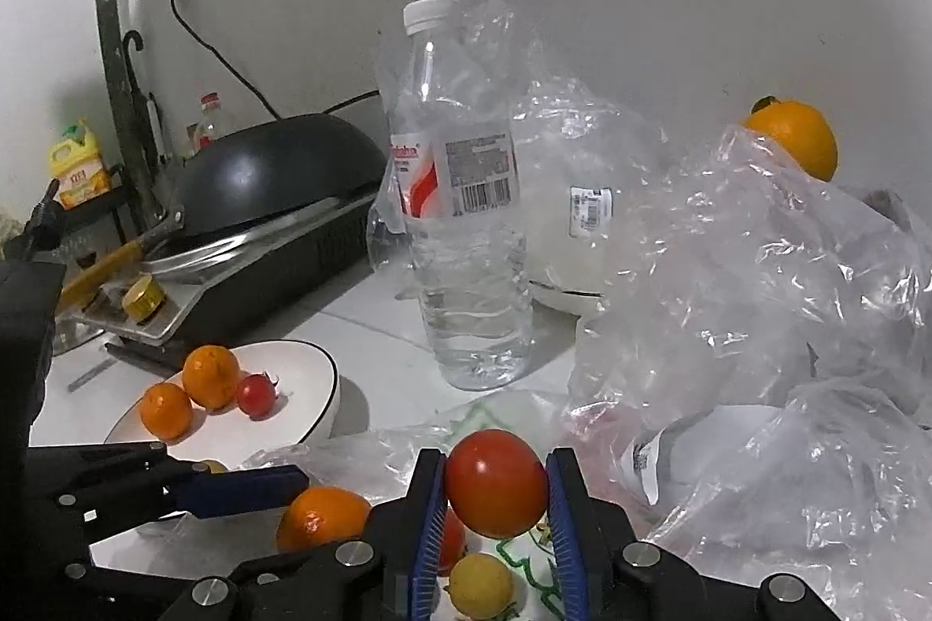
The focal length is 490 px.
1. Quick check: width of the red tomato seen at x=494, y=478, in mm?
24 mm or so.
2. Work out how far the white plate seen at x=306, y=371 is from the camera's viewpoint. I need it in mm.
The depth is 301 mm.
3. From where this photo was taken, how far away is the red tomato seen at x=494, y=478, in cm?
10.7 cm, roughly.
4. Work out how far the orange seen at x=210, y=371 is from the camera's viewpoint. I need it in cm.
28.3 cm.
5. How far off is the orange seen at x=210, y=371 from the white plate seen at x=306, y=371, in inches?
About 2.7 in, straight-line.
